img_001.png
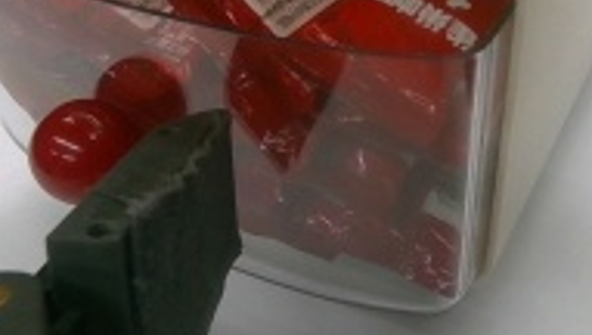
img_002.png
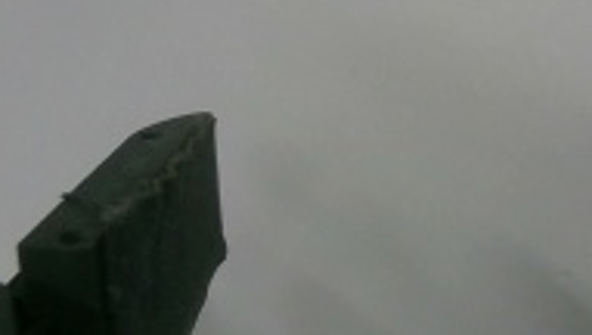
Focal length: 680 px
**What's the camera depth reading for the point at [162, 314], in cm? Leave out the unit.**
7.8

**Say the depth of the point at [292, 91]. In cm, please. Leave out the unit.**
15.0

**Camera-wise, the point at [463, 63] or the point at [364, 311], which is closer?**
point at [364, 311]

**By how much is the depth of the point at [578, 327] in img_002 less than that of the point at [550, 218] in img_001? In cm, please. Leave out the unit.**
4.4

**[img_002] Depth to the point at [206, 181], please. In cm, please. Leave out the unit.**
9.0

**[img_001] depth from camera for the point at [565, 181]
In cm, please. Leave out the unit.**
17.2

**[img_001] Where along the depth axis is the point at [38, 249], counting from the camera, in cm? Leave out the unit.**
18.0

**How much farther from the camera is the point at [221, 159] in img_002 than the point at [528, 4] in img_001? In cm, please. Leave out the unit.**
5.6

